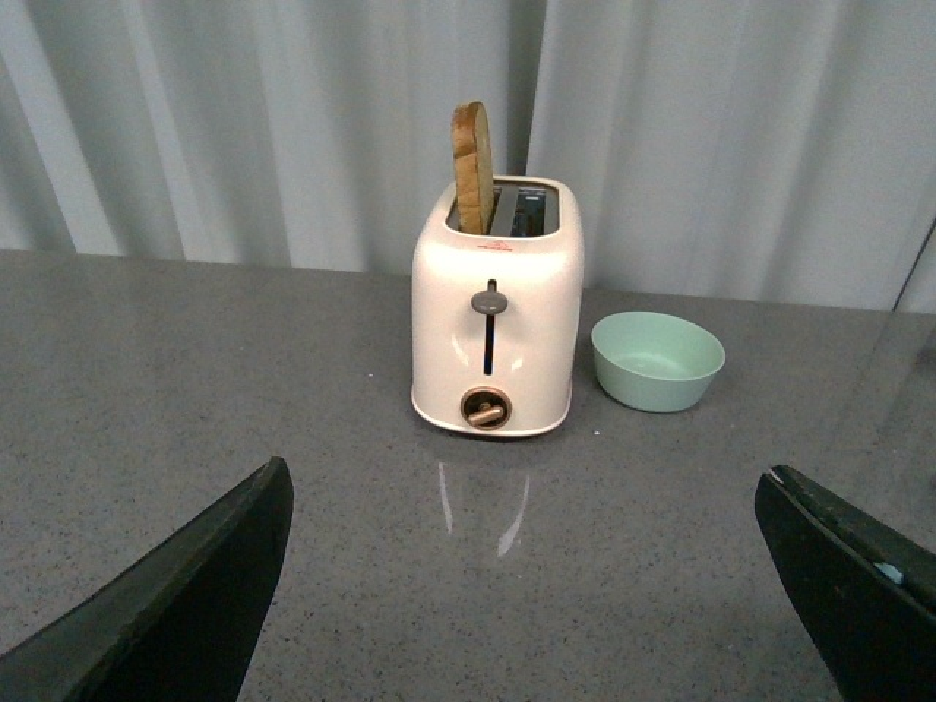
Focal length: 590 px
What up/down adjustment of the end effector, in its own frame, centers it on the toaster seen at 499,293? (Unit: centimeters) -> down 8.8 centimeters
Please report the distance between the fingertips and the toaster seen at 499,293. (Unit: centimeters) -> 29.6 centimeters
